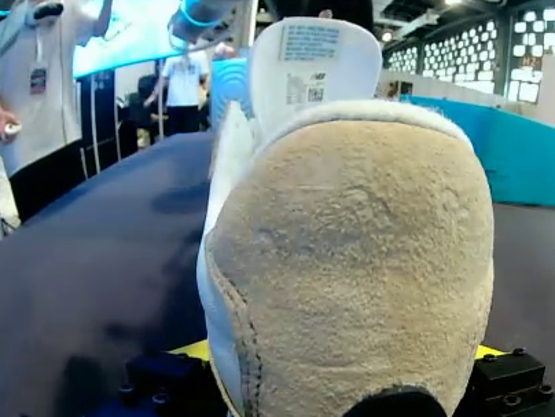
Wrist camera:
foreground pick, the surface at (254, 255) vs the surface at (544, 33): the surface at (254, 255)
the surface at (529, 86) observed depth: 3.96 metres
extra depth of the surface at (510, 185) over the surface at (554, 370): 0.24 metres
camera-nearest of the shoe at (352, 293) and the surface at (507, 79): the shoe at (352, 293)
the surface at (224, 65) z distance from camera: 2.89 metres
